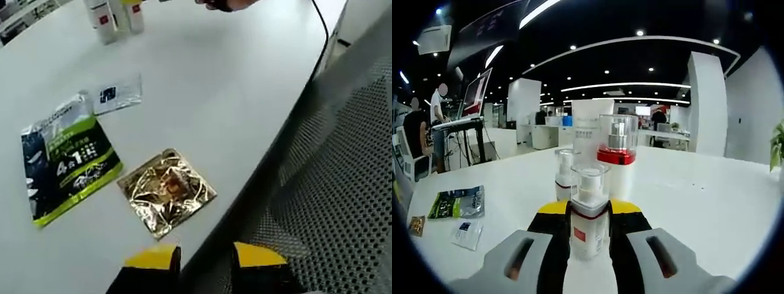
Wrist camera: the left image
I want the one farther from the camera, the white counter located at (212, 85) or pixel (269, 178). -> the white counter located at (212, 85)
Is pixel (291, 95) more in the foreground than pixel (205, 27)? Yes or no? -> yes
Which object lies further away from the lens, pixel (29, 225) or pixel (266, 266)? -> pixel (29, 225)
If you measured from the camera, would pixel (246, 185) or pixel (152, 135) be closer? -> pixel (246, 185)
